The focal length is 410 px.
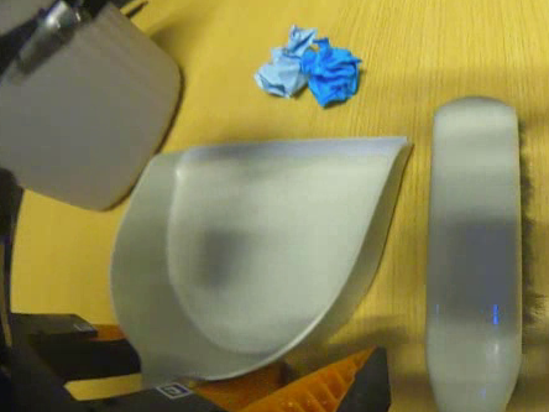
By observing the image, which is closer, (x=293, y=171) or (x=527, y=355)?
(x=527, y=355)

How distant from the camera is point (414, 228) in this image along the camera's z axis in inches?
7.35

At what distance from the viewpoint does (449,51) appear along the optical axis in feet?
0.699

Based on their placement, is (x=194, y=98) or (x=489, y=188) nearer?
(x=489, y=188)

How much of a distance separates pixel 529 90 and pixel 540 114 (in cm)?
1.9

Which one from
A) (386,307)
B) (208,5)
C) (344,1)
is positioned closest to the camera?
(386,307)

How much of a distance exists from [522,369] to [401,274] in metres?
0.078

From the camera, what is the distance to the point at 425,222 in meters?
0.184

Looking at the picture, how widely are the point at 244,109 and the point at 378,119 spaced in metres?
0.115

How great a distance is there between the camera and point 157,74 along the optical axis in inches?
12.74

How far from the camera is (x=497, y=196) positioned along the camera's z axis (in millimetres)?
130

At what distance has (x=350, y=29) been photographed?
269 millimetres

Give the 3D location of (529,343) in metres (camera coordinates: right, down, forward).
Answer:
(0.105, 0.071, 0.137)

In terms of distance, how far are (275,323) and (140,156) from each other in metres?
0.194

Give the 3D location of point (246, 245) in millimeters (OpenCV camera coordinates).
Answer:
(-18, 26, 243)

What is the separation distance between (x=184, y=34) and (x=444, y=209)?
0.412m

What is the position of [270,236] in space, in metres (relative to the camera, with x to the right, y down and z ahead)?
(-0.003, 0.020, 0.235)

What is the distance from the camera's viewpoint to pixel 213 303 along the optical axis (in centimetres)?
24.4

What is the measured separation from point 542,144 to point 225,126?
22.2 cm

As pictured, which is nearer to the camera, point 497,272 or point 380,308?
point 497,272

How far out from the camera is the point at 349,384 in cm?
12.3

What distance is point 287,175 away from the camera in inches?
9.57

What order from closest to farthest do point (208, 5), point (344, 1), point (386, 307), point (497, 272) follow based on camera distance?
point (497, 272)
point (386, 307)
point (344, 1)
point (208, 5)
